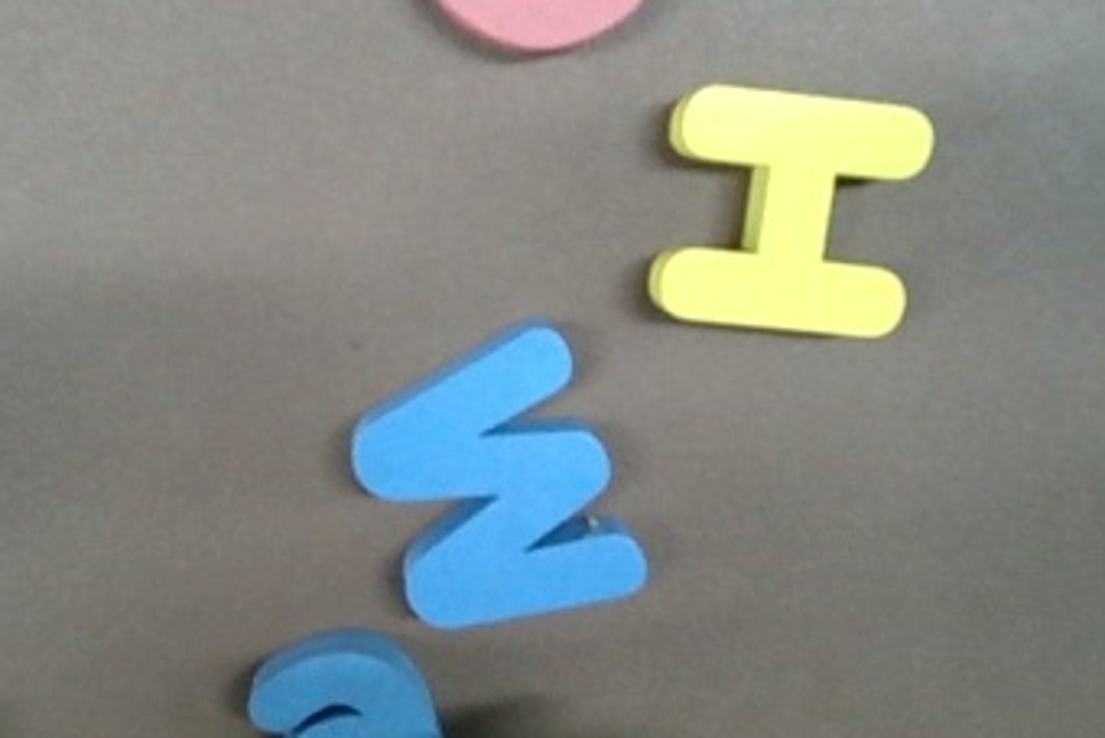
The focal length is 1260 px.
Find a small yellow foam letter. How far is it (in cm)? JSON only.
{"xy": [801, 141], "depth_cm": 15.7}
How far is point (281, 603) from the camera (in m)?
0.176
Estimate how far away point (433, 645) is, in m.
0.177
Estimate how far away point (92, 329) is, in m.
0.167
